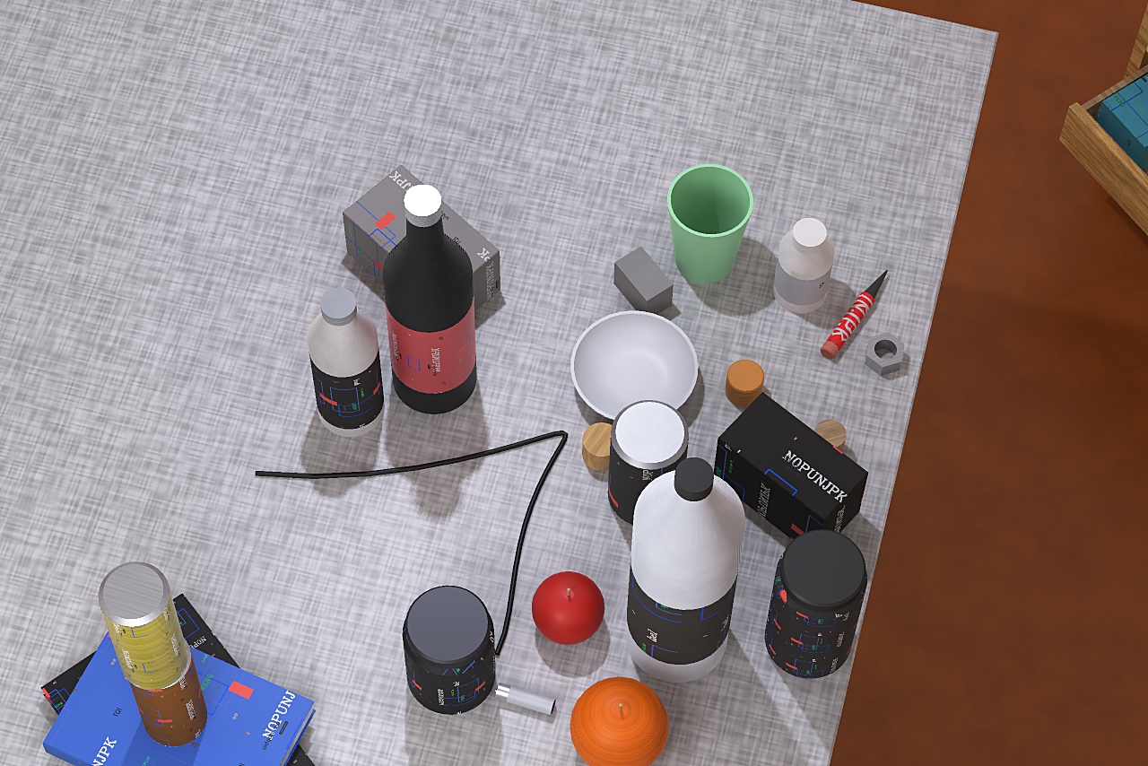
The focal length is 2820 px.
1. Checking: how far is the bottle at <683, 572> from the battery at <525, 698>, in m?
0.25m.
2. What is the true 3D distance from the block at <643, 282> to the cylinder at <743, 382>, in m?
0.13m.
3. Check: the battery at <525, 698> nearer than 1m to camera? Answer yes or no.
No.
4. Does the camera see the block at <643, 282> from a shorter distance than the bottle at <683, 572>? Answer yes or no.
No.
5. What's the z-distance of the point at <683, 639> from the camera, in m?
2.32m.
6. Out of the point at <1125, 227> and the point at <601, 451>, which is closer in?
The point at <601, 451>.
